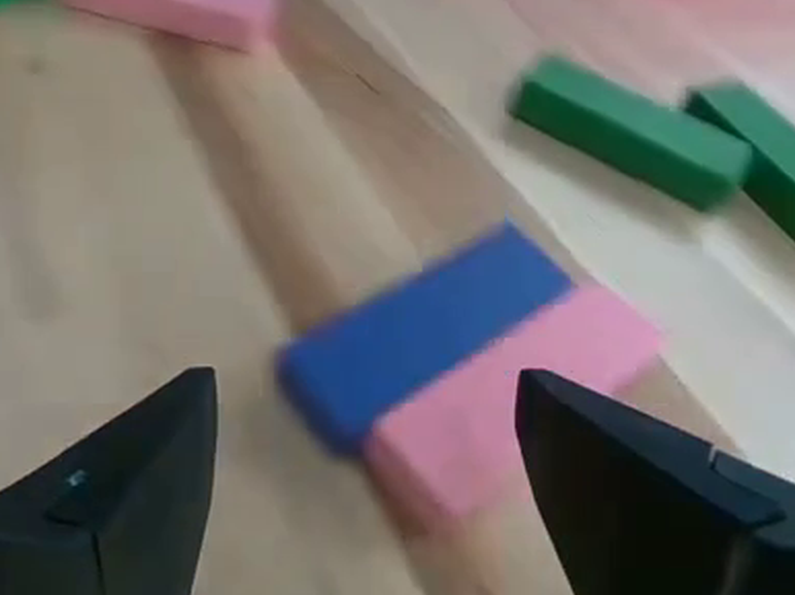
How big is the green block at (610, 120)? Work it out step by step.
Physical size ≈ 7.2 cm
Opposite edges: (525, 78), (739, 185)
Size in the image = sqrt((739 - 525)^2 + (185 - 78)^2) = 239 px
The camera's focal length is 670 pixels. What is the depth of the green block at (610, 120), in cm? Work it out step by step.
Distance from the camera = focal length * physical size / size in the image = 670 * 7.2 / 239 = 20.2 cm
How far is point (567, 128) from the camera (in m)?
0.222
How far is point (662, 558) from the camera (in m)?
0.071
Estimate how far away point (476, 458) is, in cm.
13.5
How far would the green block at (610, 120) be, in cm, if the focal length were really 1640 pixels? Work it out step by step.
Distance from the camera = focal length * physical size / size in the image = 1640 * 7.2 / 239 = 49.4 cm
